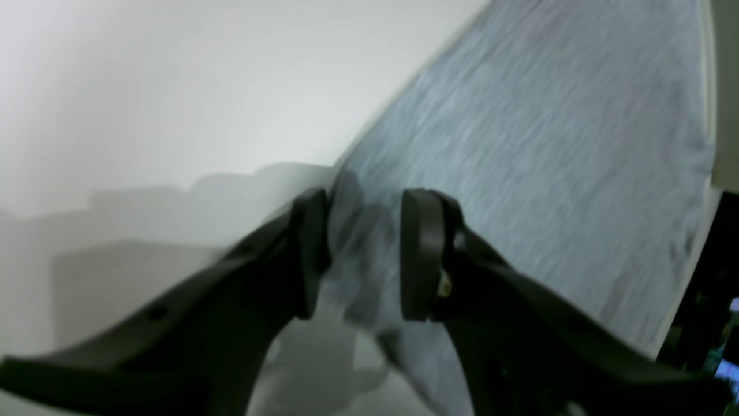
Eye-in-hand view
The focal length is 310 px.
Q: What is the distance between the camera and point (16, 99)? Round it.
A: 0.10 meters
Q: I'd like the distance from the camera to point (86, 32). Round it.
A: 0.10 meters
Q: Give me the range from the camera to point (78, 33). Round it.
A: 0.10 meters
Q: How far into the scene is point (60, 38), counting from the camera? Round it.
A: 0.10 meters
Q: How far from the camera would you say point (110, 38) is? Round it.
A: 0.11 meters
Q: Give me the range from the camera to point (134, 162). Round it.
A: 0.12 meters
